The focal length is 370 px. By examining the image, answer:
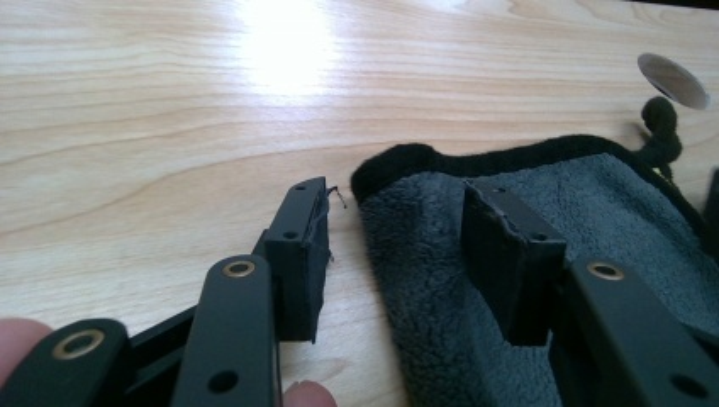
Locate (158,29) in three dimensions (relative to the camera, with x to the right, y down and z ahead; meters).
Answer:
(-0.078, -0.068, 0.142)

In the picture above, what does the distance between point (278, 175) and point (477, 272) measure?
7.0cm

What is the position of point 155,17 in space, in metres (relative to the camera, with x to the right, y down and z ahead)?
(-0.081, -0.074, 0.145)

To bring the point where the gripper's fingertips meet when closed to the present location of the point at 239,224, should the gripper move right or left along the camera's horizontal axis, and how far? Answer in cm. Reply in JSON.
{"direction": "left", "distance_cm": 4.6}

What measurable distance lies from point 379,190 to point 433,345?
0.149 feet

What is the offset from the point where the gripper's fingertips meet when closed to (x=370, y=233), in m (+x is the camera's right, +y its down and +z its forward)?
(-0.006, 0.001, -0.002)

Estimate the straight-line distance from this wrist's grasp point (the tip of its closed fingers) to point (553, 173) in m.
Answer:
0.069

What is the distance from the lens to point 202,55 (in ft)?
0.463

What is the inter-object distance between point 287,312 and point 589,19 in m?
0.282

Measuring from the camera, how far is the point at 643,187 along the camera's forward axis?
0.140 metres

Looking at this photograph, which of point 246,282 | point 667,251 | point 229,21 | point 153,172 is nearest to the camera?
point 246,282

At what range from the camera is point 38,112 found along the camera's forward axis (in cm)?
11.2

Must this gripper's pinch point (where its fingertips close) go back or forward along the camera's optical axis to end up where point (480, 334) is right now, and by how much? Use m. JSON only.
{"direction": "back", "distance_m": 0.023}

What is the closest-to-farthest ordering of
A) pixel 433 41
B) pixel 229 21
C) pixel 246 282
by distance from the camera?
pixel 246 282, pixel 229 21, pixel 433 41

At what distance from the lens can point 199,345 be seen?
51 millimetres

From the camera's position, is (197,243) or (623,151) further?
(623,151)

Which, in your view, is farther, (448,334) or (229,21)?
(229,21)

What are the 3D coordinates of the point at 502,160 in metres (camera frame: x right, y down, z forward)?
(0.052, -0.016, 0.134)

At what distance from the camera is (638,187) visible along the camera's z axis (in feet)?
0.458

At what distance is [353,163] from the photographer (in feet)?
0.438

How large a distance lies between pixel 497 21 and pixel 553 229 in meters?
0.183

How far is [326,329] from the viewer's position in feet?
0.332

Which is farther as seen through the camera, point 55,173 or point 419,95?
point 419,95

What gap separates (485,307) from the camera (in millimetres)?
94

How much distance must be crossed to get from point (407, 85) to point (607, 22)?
18.7 cm

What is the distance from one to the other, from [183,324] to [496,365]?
0.070 m

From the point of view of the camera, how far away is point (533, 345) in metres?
0.076
